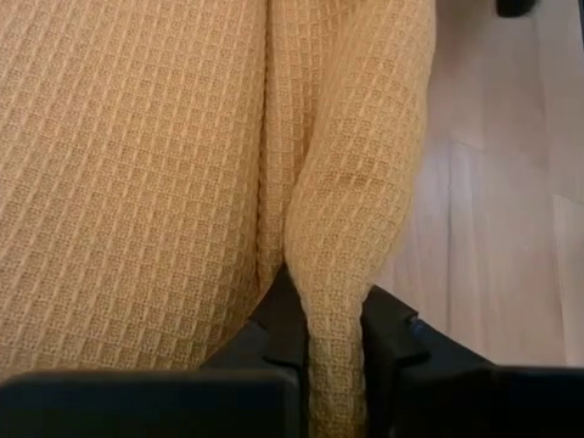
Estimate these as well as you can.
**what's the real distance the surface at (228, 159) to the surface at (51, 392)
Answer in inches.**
3

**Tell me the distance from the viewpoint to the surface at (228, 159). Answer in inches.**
4

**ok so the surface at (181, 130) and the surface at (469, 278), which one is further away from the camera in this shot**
surface at (469, 278)

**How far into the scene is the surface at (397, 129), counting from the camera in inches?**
4

